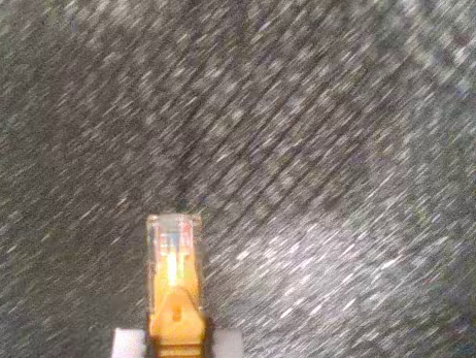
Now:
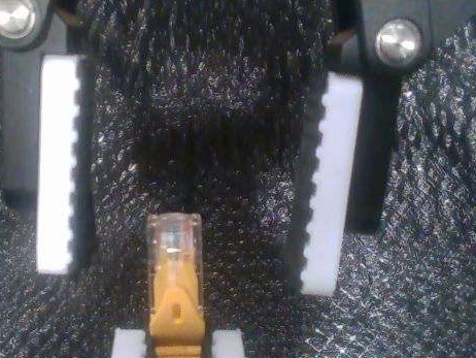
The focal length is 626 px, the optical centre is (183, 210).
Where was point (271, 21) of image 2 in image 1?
out of view
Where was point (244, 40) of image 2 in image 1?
out of view
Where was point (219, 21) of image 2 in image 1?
out of view
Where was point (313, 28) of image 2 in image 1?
out of view
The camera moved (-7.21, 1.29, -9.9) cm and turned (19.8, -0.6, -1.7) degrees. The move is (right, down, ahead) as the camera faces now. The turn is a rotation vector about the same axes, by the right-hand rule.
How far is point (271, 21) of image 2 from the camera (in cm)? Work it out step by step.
Same point in image 1: out of view, so can't triangulate
Depth by eye ≈ 37.1 cm
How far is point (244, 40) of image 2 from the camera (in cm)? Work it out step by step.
Same point in image 1: out of view, so can't triangulate
Depth by eye ≈ 37.2 cm
